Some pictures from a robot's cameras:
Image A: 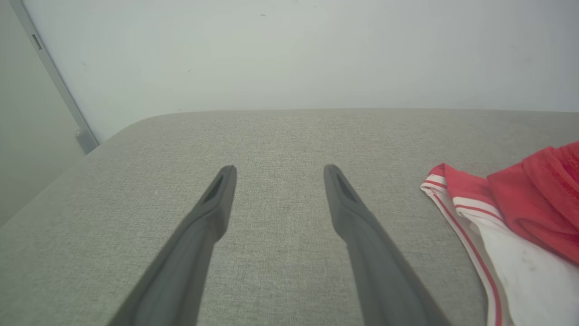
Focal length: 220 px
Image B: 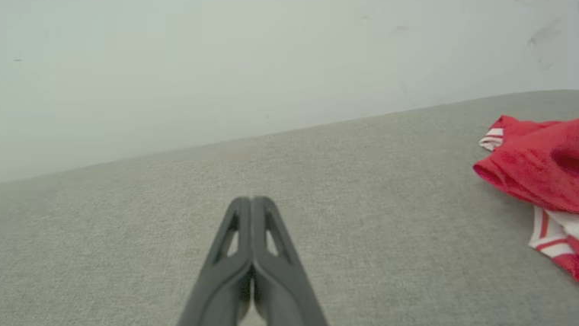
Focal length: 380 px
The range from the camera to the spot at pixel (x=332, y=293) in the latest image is 23.8 centimeters.
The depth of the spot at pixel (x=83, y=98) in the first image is 66.3 centimeters.
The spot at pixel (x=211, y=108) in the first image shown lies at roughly 65.6 centimeters from the camera.
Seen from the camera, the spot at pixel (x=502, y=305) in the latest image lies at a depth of 21.8 centimeters.
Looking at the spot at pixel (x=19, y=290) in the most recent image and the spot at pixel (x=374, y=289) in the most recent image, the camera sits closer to the spot at pixel (x=374, y=289) in the most recent image.
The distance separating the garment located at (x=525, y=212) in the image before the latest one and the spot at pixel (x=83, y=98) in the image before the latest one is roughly 99.8 centimeters.
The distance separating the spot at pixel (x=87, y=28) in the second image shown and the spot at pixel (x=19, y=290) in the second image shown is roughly 48.4 centimeters.
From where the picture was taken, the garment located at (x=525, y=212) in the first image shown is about 16.6 centimeters away.
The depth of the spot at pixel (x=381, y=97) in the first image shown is 60.1 centimeters.
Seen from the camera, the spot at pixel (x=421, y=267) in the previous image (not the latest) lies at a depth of 17.7 centimeters.
